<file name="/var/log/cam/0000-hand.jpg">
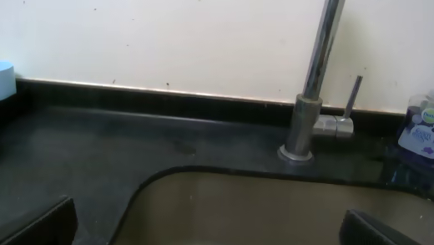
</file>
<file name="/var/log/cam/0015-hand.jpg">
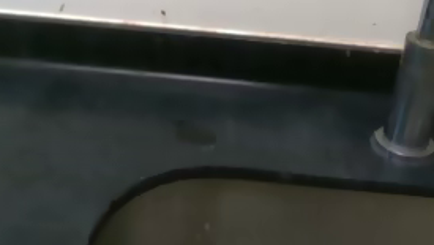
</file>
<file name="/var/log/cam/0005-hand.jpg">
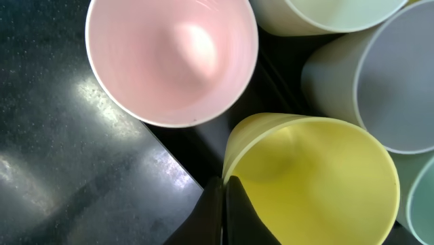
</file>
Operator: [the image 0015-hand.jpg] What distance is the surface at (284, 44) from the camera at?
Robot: 47.9 cm
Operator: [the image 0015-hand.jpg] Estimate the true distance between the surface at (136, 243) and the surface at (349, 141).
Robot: 18.5 cm
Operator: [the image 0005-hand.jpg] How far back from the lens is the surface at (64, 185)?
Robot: 19.6 cm
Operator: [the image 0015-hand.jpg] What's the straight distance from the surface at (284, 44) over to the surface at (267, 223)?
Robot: 17.0 cm
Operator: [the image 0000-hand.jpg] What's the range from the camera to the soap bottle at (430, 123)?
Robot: 42.0 cm
